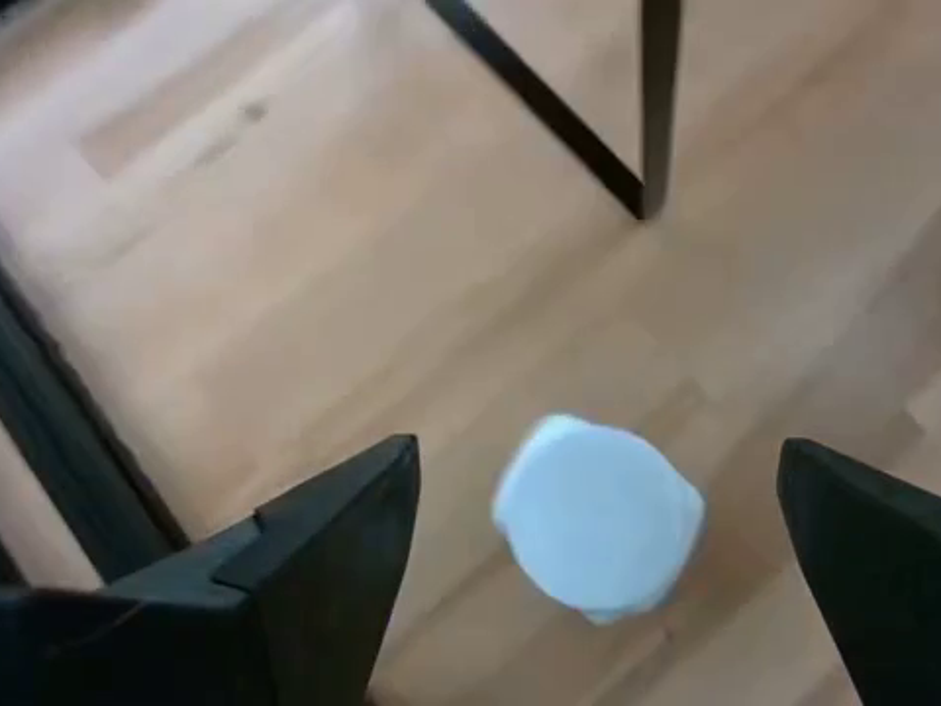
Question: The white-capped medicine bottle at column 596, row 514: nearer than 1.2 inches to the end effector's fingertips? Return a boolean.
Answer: false

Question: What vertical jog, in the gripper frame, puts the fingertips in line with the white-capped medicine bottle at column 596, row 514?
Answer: down: 1.2 inches

